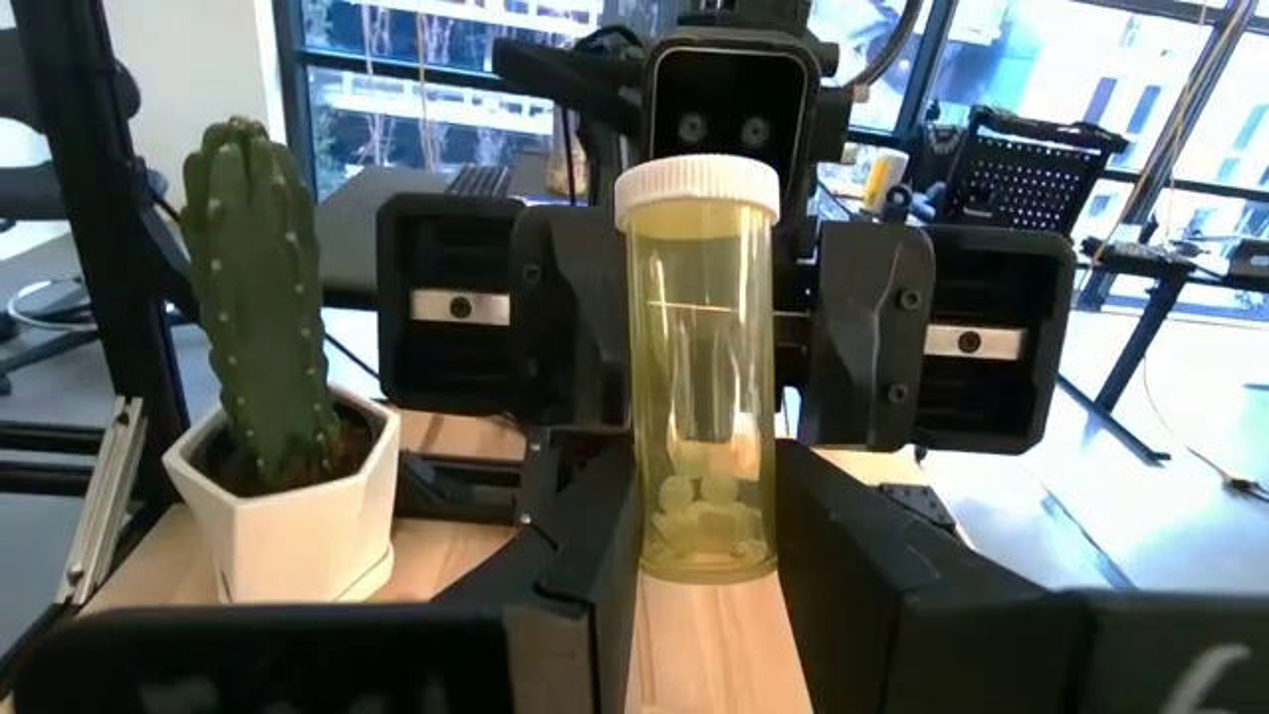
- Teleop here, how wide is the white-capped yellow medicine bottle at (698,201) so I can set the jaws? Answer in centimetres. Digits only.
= 2.2
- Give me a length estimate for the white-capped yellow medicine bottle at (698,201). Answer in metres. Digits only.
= 0.065
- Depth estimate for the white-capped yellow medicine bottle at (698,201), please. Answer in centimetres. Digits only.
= 9.6
